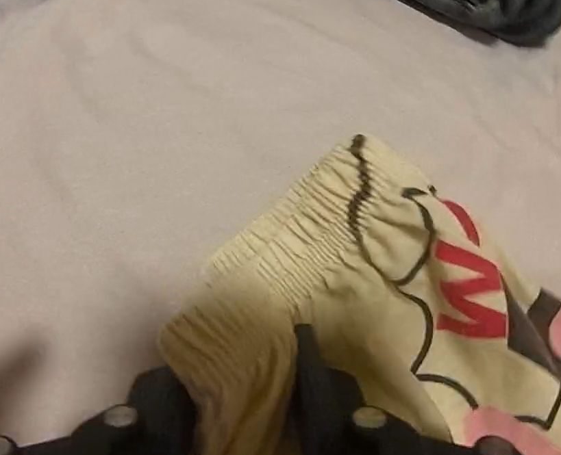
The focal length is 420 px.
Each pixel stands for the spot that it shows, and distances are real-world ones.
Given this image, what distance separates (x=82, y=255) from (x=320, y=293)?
0.087 m

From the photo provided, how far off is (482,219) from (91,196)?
0.160 meters

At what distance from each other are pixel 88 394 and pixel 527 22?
11.77 inches

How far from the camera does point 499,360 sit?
115 millimetres

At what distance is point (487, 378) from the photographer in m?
0.114

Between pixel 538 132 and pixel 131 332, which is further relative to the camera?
pixel 538 132

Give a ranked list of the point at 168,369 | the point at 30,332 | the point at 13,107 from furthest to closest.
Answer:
the point at 13,107, the point at 30,332, the point at 168,369

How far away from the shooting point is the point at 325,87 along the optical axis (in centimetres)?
19.8

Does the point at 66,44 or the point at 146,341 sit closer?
the point at 146,341

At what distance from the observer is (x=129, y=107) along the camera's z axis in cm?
18.4

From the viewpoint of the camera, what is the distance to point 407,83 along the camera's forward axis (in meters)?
0.204

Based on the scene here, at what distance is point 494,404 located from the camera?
110 mm

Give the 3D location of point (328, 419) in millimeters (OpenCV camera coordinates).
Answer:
(10, 39, 79)

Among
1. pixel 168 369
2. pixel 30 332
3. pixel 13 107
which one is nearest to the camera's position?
pixel 168 369

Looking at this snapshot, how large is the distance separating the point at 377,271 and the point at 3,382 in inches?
5.23

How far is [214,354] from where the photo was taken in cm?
11.0

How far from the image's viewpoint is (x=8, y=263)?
0.138 meters

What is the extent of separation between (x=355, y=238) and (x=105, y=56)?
0.562ft

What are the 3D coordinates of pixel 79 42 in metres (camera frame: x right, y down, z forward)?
(-0.118, -0.112, 0.214)

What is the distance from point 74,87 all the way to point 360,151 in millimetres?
149

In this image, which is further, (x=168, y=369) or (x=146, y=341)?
(x=146, y=341)

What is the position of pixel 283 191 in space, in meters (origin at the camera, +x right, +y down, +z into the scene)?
(0.001, -0.014, 0.163)

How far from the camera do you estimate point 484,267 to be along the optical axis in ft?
0.407
